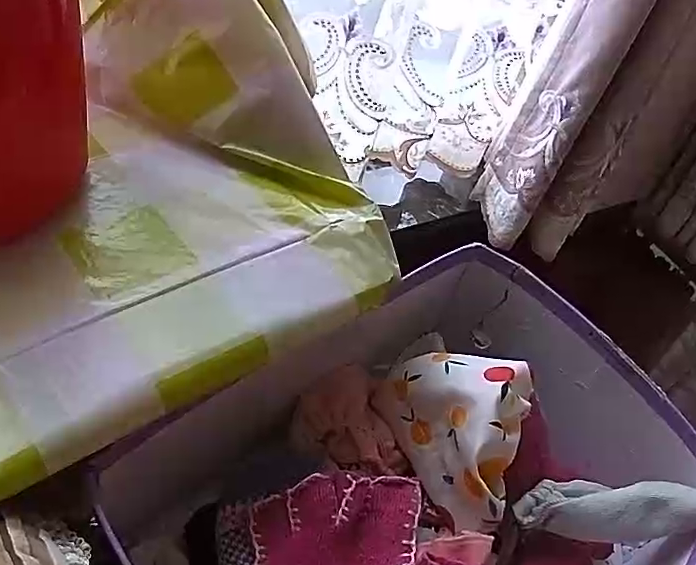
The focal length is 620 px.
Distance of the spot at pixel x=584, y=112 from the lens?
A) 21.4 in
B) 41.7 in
B
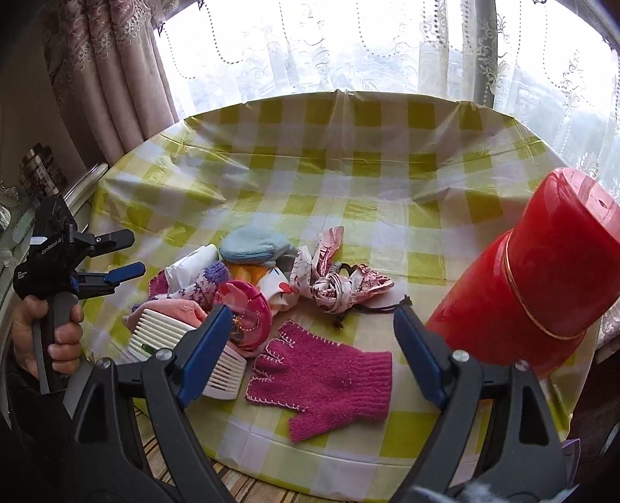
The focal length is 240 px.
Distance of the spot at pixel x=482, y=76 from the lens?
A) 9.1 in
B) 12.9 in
B
